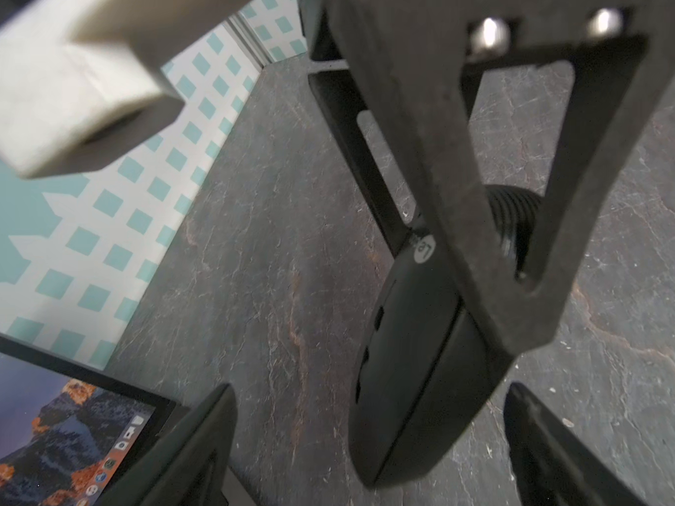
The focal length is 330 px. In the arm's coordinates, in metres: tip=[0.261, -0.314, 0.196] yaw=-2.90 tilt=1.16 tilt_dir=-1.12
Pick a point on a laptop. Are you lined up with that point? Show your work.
Laptop: at (18, 433)
Where the gripper would land, going straight down: (480, 448)
Error right in the picture ~ -0.367 m
Error up in the picture ~ 0.014 m
Picture right, in the arm's axes = (cos(yaw), sin(yaw)) = (cos(-2.90), sin(-2.90)) = (-0.971, -0.239)
Picture up, in the arm's axes = (-sin(yaw), cos(yaw)) = (0.239, -0.971)
Move = error right * picture right + error up * picture up = -0.367 * (-0.971, -0.239) + 0.014 * (0.239, -0.971) = (0.360, 0.074) m
New position = tip + move = (0.261, -0.314) + (0.360, 0.074) = (0.621, -0.240) m
Distance to move = sqrt(0.360**2 + 0.074**2) = 0.368 m
Lined up (within 0.02 m)? 0.368 >= 0.02, so no
